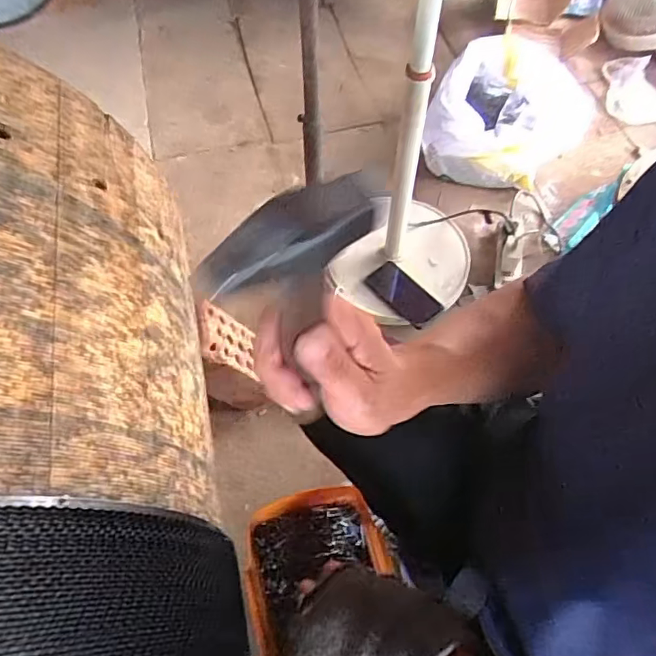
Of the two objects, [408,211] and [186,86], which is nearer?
[408,211]

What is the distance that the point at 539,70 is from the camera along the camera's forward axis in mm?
1357

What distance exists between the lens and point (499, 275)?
111.1 cm

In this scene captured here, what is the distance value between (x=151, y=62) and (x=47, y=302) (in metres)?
1.280

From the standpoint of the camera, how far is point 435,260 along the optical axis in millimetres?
1110

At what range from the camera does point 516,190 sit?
1.246 meters

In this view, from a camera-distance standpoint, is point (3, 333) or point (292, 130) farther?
point (292, 130)

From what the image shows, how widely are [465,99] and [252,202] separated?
58.1cm

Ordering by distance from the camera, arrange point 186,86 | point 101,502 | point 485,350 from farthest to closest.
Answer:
point 186,86
point 485,350
point 101,502

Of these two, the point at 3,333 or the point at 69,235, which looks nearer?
the point at 3,333

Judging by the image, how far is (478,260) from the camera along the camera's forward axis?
46.26 inches

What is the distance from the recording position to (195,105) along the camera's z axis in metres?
1.397

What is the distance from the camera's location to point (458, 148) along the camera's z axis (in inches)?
49.57

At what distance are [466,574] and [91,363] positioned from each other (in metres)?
0.370

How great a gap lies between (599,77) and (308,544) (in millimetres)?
1520

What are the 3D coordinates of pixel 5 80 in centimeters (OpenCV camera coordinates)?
(-29.1, -22.3, 47.7)

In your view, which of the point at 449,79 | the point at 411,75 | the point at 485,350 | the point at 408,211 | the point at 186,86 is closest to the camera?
the point at 485,350

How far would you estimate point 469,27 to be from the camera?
1567 mm

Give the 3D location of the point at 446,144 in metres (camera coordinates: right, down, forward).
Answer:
(0.281, -0.437, 1.257)

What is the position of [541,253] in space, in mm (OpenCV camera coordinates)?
(469, -164, 1161)

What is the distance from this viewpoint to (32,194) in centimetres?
43.3

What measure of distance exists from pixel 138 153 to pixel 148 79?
94.7 centimetres
